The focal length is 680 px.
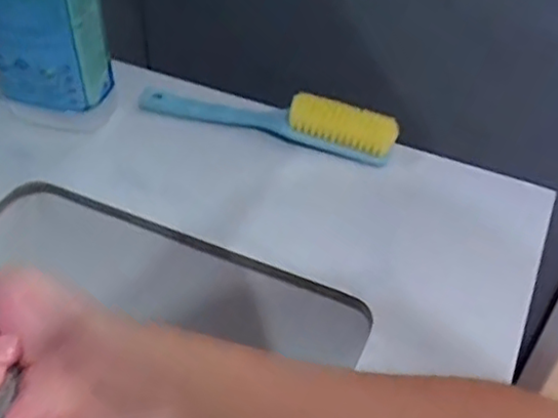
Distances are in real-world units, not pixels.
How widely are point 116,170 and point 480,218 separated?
29.4 cm

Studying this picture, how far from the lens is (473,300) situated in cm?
49.1

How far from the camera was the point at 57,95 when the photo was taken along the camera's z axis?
563mm

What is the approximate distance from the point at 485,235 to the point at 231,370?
29.2 cm

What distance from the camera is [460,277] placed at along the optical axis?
0.50 metres

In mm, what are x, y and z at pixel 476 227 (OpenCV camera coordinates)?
(151, 15, 522)

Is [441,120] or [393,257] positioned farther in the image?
[441,120]

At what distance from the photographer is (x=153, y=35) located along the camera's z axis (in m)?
0.83

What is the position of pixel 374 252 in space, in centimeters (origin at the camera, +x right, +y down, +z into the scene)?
(7.2, 3.3, 51.4)

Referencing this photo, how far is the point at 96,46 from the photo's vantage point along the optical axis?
55.3 centimetres

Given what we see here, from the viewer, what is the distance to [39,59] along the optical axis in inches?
21.42

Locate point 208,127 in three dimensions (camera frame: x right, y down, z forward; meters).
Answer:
(-0.061, -0.071, 0.593)

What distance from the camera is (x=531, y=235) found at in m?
0.52

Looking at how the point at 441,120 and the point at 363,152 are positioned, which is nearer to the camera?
the point at 363,152

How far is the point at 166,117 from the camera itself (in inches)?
23.62

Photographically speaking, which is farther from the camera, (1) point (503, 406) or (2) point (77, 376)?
(1) point (503, 406)

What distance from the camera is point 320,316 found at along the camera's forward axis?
1.622 ft

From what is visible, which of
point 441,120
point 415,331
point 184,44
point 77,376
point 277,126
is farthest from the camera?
point 441,120

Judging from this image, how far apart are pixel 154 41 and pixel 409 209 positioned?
0.45 meters

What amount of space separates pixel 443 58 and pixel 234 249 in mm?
541

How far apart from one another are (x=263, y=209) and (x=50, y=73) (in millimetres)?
207

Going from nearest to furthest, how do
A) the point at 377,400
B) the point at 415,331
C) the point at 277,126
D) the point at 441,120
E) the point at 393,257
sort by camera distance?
the point at 377,400 < the point at 415,331 < the point at 393,257 < the point at 277,126 < the point at 441,120

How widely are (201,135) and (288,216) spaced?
0.12m
